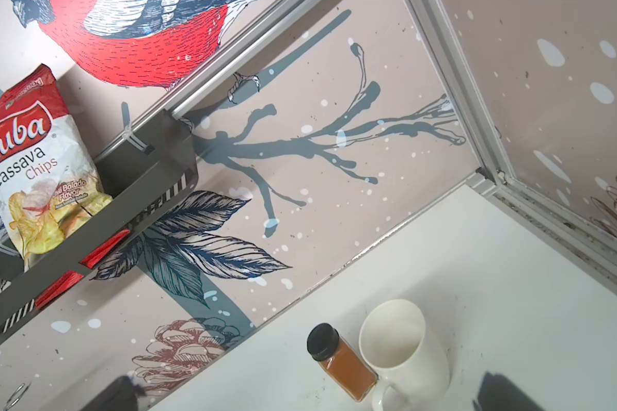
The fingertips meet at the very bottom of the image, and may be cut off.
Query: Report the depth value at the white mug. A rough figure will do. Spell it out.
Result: Four hundred thirty-seven millimetres
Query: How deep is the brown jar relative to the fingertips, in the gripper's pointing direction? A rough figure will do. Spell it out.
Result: Two hundred forty-four millimetres
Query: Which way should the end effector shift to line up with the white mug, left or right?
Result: Right
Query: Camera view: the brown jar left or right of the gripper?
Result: Right
